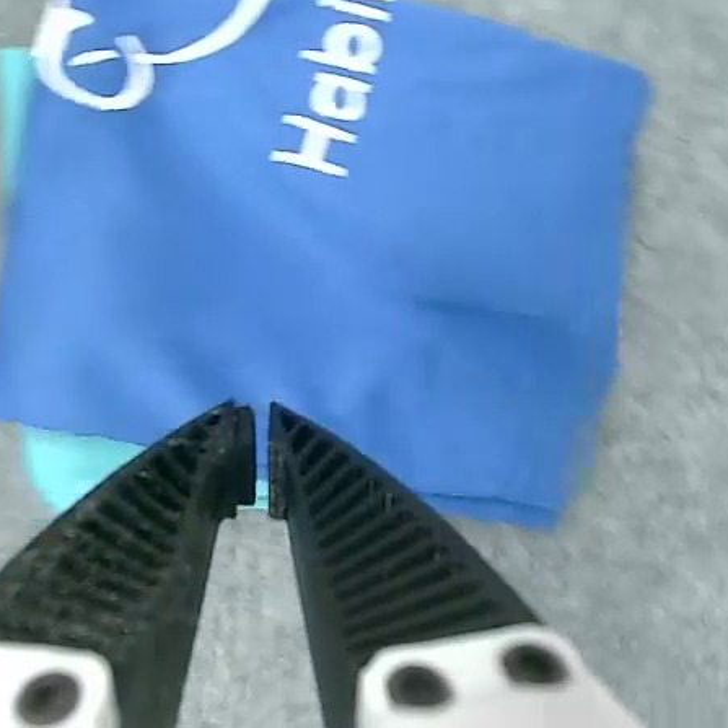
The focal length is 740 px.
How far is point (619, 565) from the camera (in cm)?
25.9
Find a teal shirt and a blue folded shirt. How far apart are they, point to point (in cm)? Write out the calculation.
Teal shirt: pixel (65, 464), depth ≈ 21.5 cm
Blue folded shirt: pixel (328, 274), depth ≈ 22.8 cm
Difference across the image ≈ 9.5 cm
Depth difference = 22.8 − 21.5 = 1.3 cm
Distance = √(difference across the image² + depth difference²) = √(9.5² + 1.3²) = 9.6 cm
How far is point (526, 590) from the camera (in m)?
0.25
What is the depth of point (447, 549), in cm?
9.6
